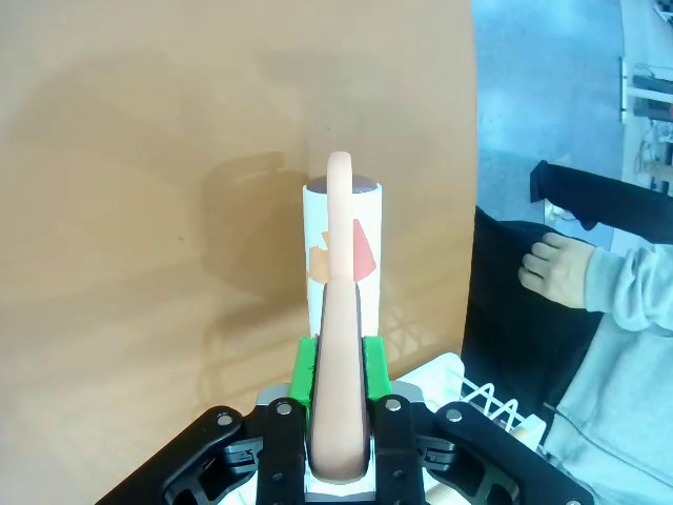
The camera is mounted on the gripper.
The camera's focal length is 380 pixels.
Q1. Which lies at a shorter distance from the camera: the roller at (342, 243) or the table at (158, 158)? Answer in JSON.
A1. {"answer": "roller"}

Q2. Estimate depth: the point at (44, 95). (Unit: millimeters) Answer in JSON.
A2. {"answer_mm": 148}

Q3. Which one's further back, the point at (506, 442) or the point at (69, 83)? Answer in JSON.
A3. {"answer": "point at (69, 83)"}

